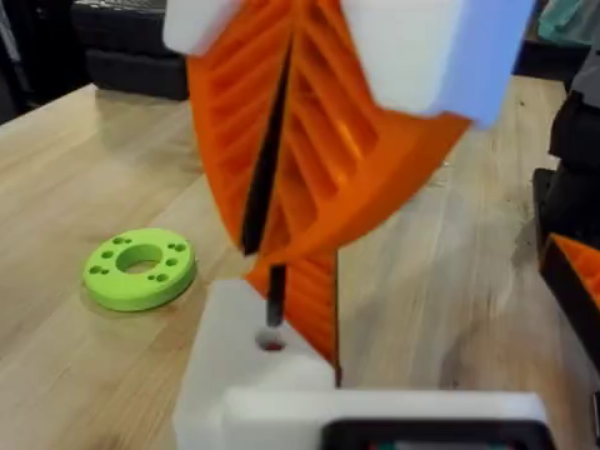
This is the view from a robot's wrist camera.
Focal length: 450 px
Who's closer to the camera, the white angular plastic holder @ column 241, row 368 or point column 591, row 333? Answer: the white angular plastic holder @ column 241, row 368
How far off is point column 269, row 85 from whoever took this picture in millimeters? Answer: approx. 139 millimeters
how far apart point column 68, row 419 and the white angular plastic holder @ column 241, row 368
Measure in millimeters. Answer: approx. 259 millimeters
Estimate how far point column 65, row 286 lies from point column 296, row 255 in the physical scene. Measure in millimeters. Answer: approx. 337 millimeters
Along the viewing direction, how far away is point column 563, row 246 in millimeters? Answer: approx. 153 millimeters
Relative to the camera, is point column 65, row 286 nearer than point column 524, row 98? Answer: yep
